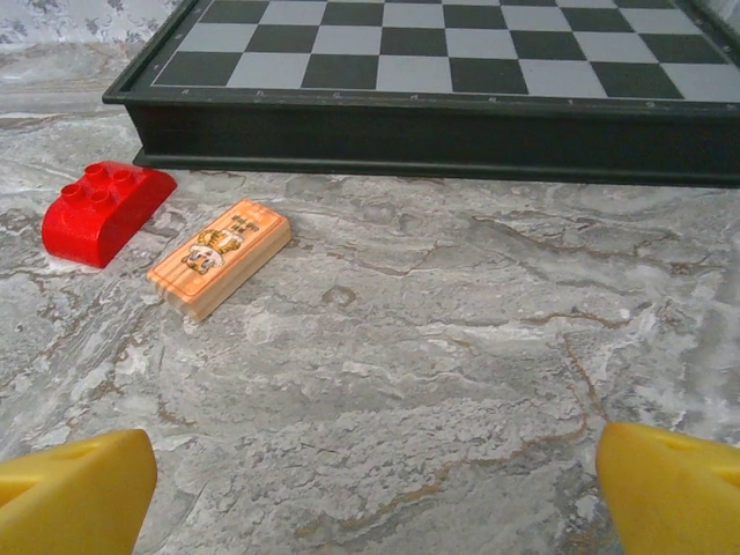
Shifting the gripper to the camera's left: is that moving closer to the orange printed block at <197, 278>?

yes

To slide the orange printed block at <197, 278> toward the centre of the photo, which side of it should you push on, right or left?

left

